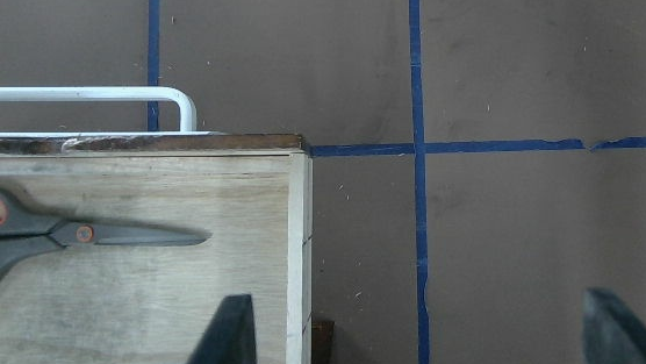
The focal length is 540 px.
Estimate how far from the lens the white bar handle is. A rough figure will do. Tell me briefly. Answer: Looks like 0.35 m.
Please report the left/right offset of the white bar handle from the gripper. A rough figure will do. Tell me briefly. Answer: 0.25 m left to line up with the white bar handle.
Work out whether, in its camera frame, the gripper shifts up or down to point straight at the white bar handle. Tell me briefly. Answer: Nudge it up.
